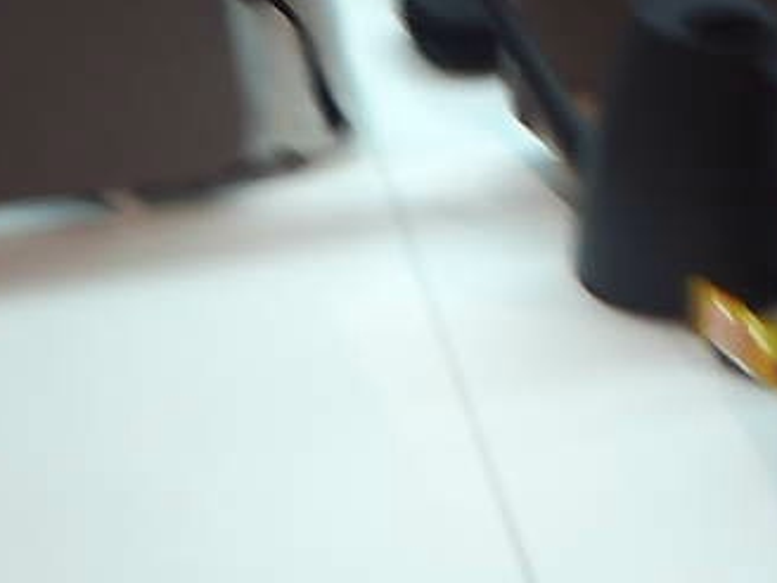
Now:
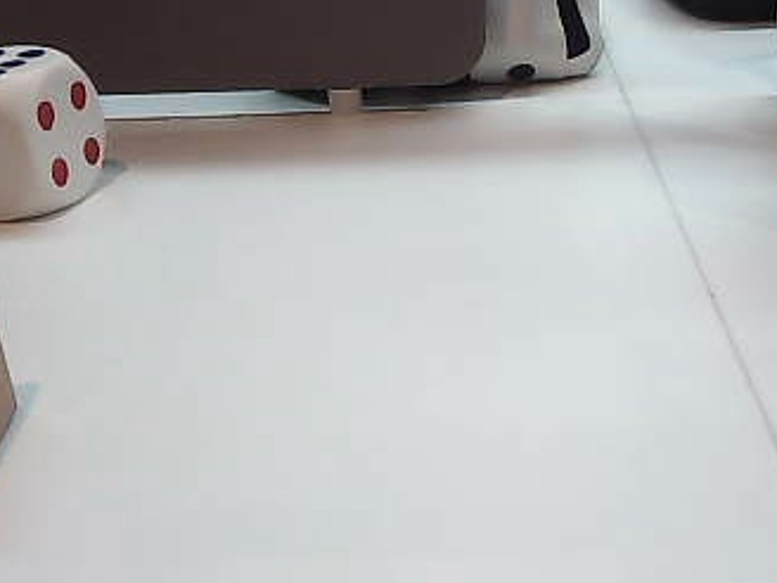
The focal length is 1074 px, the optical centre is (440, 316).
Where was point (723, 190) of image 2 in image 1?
[468, 270]
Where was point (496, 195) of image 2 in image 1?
[273, 297]
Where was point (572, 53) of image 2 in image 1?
[331, 131]
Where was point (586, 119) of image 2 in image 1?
[348, 202]
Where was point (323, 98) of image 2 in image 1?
[98, 197]
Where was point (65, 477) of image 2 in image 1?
out of view
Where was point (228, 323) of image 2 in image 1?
[39, 470]
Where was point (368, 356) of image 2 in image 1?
[170, 487]
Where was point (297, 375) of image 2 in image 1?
[108, 517]
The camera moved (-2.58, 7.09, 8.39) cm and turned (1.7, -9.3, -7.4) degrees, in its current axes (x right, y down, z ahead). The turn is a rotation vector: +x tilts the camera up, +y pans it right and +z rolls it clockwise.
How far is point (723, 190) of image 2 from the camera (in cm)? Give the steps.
In image 1: (468, 270)
Lens distortion: small
Corrected for the turn = (468, 270) rotated by (-1.7, 9.3, 7.4) degrees = (648, 317)
Shift in y = 317 - 190 = 127 px
Pixels from centre = 317 - 316 = 1 px
Depth = (focal length * move down - pixels from centre * move ahead) / shift = (1074 * 7.09 - 1 * 8.39) / 127 = (7614.66 - 8.39) / 127 = 7606.27 / 127 = 59.9 cm
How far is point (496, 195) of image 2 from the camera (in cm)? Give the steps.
In image 1: (273, 297)
Lens distortion: small
Corrected for the turn = (273, 297) rotated by (-1.7, 9.3, 7.4) degrees = (450, 319)
Shift in y = 319 - 195 = 124 px
Pixels from centre = 319 - 316 = 3 px
Depth = (focal length * move down - pixels from centre * move ahead) / shift = (1074 * 7.09 - 3 * 8.39) / 124 = (7614.66 - 25.17) / 124 = 7589.49 / 124 = 61.2 cm
